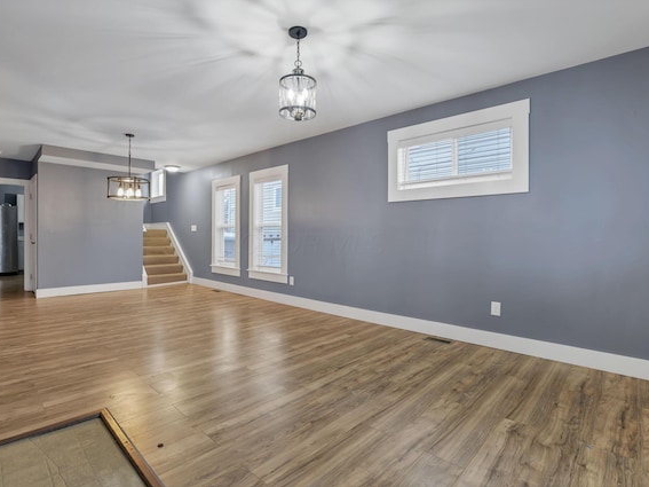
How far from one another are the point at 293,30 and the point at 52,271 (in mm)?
5622

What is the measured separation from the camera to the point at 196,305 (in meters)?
5.18

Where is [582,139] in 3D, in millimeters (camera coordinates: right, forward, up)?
(2145, 3018, 870)

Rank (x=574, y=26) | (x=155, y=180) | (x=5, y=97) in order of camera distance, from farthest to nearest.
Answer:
(x=155, y=180) > (x=5, y=97) > (x=574, y=26)

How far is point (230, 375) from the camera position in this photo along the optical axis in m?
2.65

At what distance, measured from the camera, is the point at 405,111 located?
160 inches

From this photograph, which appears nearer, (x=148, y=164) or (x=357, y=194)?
(x=357, y=194)

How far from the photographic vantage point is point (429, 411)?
2196mm

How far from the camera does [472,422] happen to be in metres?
2.09

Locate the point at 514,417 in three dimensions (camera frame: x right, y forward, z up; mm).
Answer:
(1142, 2165, -1050)

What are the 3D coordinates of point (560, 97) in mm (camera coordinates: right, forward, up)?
(2037, 3124, 1260)

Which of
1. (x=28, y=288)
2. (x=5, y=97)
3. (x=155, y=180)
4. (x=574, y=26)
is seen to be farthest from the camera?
(x=155, y=180)

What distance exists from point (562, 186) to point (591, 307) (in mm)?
1037

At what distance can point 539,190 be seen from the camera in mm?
3215

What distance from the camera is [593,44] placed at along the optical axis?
2730mm

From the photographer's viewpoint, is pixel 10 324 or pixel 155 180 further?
pixel 155 180

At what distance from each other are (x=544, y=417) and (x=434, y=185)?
2.39 meters

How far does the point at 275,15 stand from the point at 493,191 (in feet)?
8.12

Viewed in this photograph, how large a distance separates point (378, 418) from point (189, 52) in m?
2.96

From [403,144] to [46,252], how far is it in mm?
5742

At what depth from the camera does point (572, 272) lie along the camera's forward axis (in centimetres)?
305

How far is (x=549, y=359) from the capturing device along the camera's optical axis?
3143mm

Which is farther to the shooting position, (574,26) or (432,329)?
(432,329)
